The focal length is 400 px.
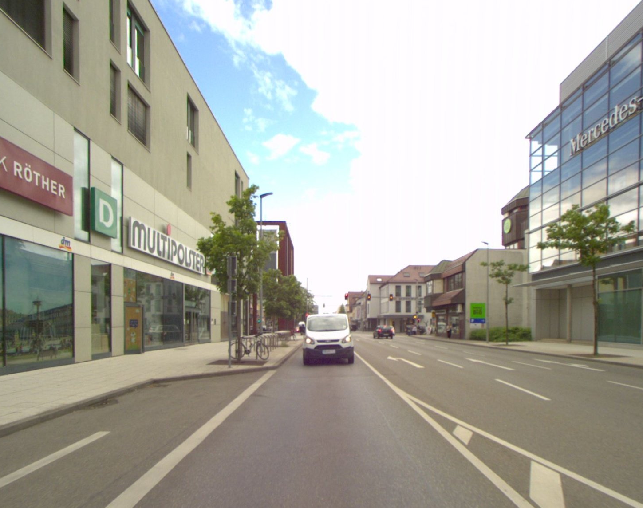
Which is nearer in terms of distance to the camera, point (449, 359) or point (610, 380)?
point (610, 380)

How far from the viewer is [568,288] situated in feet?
102

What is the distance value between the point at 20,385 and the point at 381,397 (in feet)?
28.8

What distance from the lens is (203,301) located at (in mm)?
31683

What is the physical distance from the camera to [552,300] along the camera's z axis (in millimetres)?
31556

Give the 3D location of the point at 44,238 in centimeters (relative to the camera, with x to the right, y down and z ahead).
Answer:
(-816, -37, 1227)

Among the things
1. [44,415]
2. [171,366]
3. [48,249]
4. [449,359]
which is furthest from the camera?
[449,359]

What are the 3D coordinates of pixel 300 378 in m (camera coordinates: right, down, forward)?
(-0.63, 3.83, 11.95)

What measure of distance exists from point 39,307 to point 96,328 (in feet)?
9.13

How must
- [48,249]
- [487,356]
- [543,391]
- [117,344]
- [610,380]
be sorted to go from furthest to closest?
[487,356]
[117,344]
[48,249]
[610,380]
[543,391]

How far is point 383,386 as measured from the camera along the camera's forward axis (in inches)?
381

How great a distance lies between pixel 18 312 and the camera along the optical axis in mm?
11016

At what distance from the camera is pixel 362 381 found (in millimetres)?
10579

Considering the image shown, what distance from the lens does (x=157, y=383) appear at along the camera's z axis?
10608mm

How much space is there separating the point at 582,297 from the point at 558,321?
10.1 ft

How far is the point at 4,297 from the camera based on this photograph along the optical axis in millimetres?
10703

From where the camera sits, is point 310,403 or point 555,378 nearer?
point 310,403

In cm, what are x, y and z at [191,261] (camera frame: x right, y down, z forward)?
(-771, 56, 2427)

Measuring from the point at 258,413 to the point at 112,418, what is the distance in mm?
2749

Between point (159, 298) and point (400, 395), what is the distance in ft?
51.4

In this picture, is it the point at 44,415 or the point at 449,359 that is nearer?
the point at 44,415

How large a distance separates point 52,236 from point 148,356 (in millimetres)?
6646

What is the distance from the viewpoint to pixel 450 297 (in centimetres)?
4167
